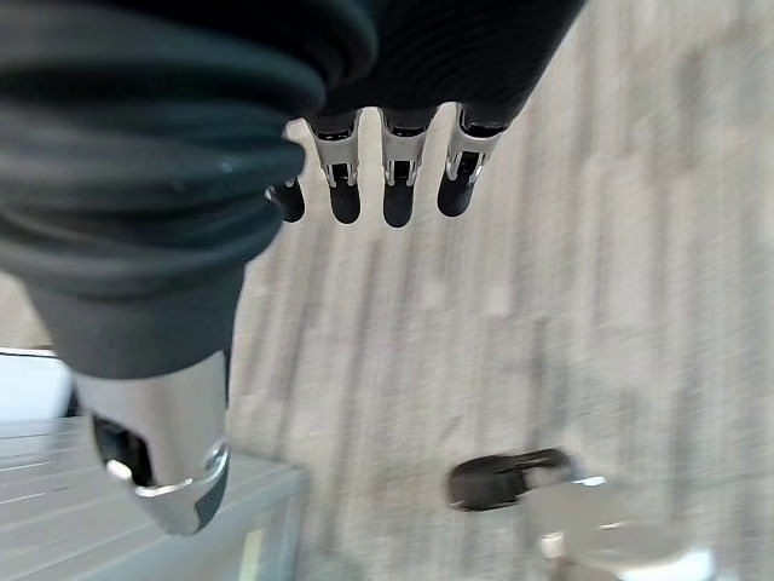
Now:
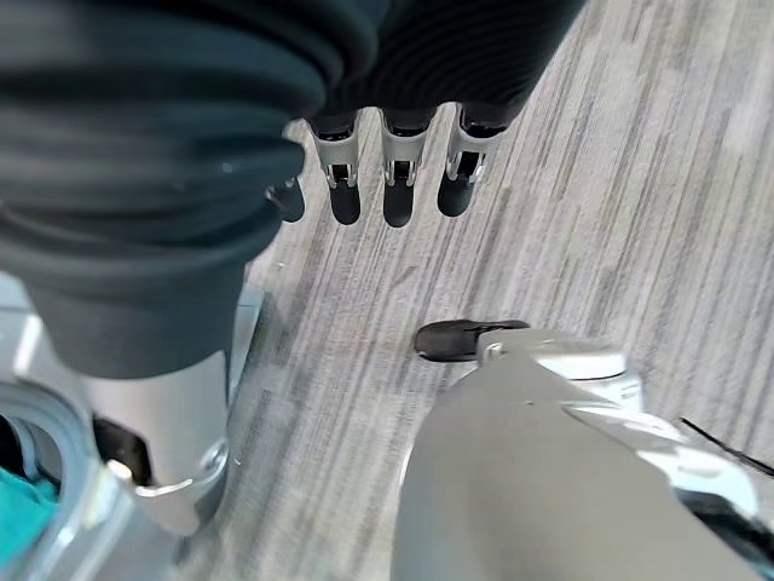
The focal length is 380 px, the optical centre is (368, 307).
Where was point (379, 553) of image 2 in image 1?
out of view
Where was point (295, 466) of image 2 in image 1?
out of view
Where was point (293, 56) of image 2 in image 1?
on the gripper
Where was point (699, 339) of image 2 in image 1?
out of view
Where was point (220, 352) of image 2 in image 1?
on the gripper
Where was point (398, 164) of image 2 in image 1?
on the gripper
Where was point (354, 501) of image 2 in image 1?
out of view
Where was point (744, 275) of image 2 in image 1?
out of view
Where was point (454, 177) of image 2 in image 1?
on the gripper
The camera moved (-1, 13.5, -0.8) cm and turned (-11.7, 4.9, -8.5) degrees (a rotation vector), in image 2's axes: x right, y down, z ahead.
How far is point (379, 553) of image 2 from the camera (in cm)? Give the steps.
Same point in image 1: out of view, so can't triangulate
Depth: about 59.6 cm
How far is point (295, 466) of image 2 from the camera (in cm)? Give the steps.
Same point in image 1: out of view, so can't triangulate
Depth: about 61.7 cm
